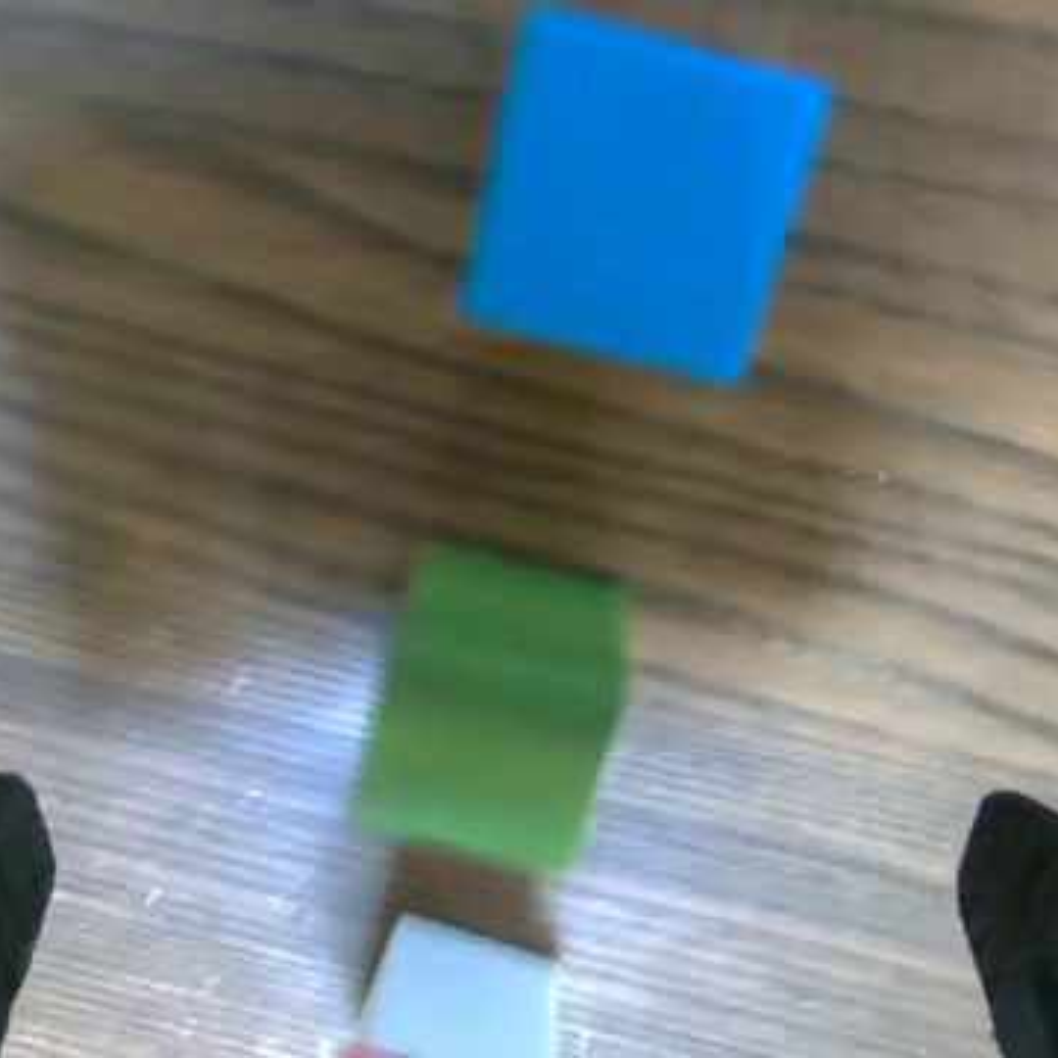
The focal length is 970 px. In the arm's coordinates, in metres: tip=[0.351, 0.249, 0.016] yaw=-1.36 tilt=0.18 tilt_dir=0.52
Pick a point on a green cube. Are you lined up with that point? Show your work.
Green cube: at (506, 665)
Spot straight below the gripper: (504, 806)
Offset right in the image: about -0.001 m
Offset up in the image: about 0.016 m
Image right, in the arm's axes = (cos(yaw), sin(yaw)) = (cos(-1.36), sin(-1.36)) = (0.209, -0.978)
Image up, in the arm's axes = (-sin(yaw), cos(yaw)) = (0.978, 0.209)
Move = offset right * image right + offset up * image up = -0.001 * (0.209, -0.978) + 0.016 * (0.978, 0.209) = (0.015, 0.004) m
Goal = tip + move = (0.351, 0.249) + (0.015, 0.004) = (0.366, 0.253) m
Length of the move = sqrt(0.015^2 + 0.004^2) = 0.016 m
Lined up (within 0.02 m)? 0.016 < 0.02, so yes
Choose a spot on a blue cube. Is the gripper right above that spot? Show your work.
Blue cube: at (656, 136)
Spot straight below the gripper: (504, 806)
Offset right in the image: about 0.011 m
Offset up in the image: about 0.067 m
Image right, in the arm's axes = (cos(yaw), sin(yaw)) = (cos(-1.36), sin(-1.36)) = (0.209, -0.978)
Image up, in the arm's axes = (-sin(yaw), cos(yaw)) = (0.978, 0.209)
Move = offset right * image right + offset up * image up = 0.011 * (0.209, -0.978) + 0.067 * (0.978, 0.209) = (0.068, 0.003) m
Goal = tip + move = (0.351, 0.249) + (0.068, 0.003) = (0.419, 0.252) m
Length of the move = sqrt(0.068^2 + 0.003^2) = 0.068 m
Lined up (within 0.02 m)? 0.068 >= 0.02, so no
